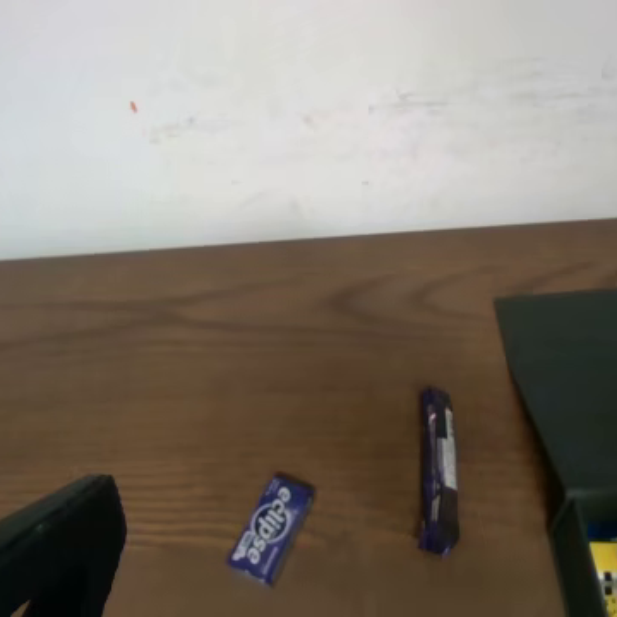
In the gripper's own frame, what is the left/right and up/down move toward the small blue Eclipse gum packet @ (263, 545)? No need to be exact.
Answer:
Left: 9 cm and down: 28 cm.
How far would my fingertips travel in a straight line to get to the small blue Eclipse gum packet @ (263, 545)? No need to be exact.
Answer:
Roughly 38 cm.
